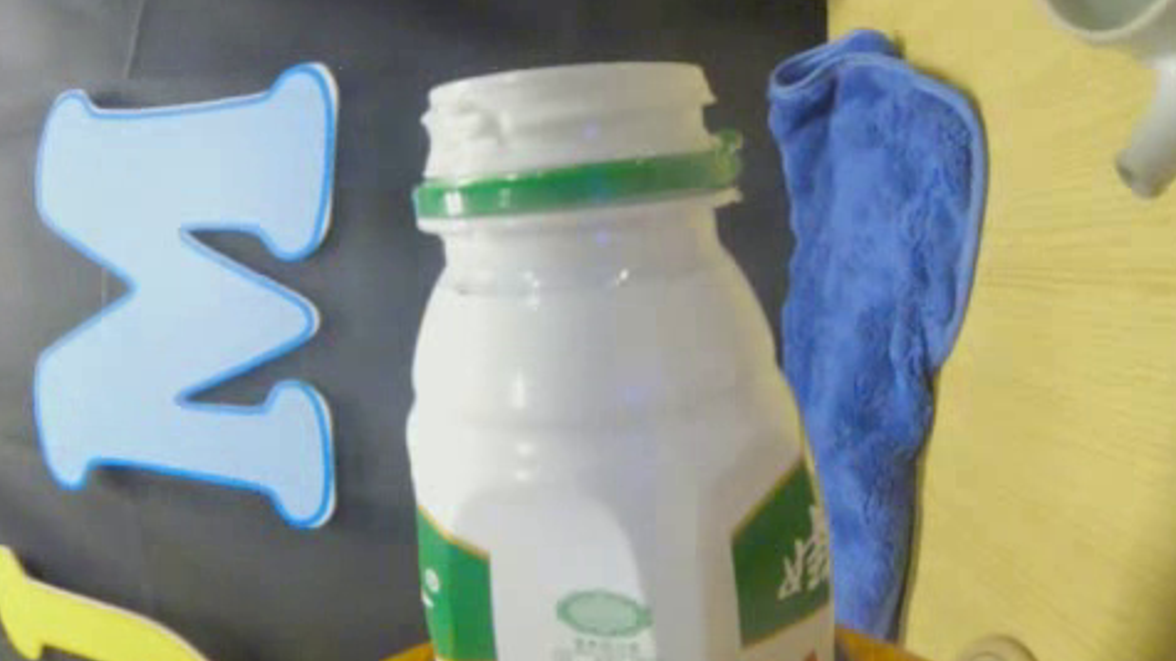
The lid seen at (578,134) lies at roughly 8 cm from the camera.
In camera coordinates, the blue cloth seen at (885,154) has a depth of 38 cm.
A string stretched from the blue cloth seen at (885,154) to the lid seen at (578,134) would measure 34 cm.
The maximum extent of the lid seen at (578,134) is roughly 3 cm.
